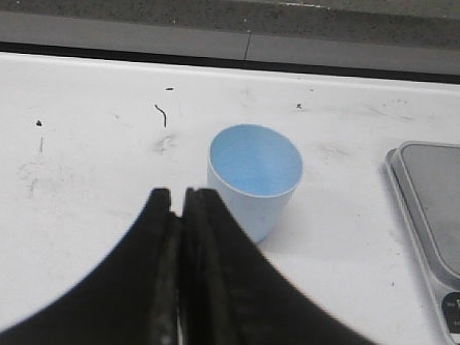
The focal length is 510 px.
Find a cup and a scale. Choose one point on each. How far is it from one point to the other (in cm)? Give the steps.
Cup: pixel (256, 167), depth ≈ 44.6 cm
Scale: pixel (459, 193), depth ≈ 44.4 cm
Offset across the image ≈ 17.7 cm
Depth offset = 44.6 − 44.4 = 0.2 cm
Straight-line distance = √(offset across the image² + depth offset²) = √(17.7² + 0.2²) = 17.7 cm
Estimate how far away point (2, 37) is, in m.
0.583
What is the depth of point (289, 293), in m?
0.078
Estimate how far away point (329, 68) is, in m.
0.630
